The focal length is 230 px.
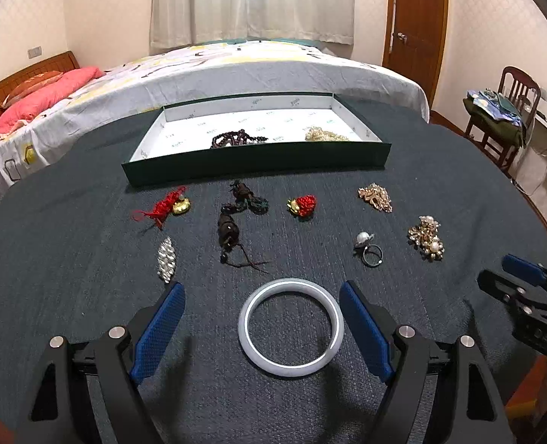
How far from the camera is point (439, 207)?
0.231 metres

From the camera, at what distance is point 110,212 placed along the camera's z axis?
0.711 ft

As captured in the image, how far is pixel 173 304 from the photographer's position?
0.314ft

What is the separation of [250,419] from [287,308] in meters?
0.081

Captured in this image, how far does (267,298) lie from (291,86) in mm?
551

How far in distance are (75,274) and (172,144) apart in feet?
0.756

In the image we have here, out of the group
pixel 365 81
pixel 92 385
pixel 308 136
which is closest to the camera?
pixel 92 385

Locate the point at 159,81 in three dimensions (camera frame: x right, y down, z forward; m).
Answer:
(-0.294, -0.372, 0.482)

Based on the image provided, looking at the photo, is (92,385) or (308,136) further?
(308,136)

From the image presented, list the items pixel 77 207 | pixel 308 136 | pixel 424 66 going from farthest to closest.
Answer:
pixel 424 66, pixel 308 136, pixel 77 207

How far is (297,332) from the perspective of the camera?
142mm

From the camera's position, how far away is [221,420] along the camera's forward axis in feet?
0.325

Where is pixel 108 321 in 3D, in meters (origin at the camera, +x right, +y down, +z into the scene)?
(-0.126, 0.077, 0.135)

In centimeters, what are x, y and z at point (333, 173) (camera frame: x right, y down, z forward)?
(7.0, -5.7, 26.6)

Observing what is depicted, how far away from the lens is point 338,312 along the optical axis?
0.468ft

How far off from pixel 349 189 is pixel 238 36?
6.011ft

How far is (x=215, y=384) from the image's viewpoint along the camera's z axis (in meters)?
0.116

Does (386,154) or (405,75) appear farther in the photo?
(405,75)

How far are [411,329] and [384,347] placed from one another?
0.58 inches

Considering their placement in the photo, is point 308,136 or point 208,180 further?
point 308,136

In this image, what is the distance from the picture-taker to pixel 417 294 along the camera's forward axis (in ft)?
0.518

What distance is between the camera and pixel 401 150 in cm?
32.2

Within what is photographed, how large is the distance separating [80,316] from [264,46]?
4.501 feet
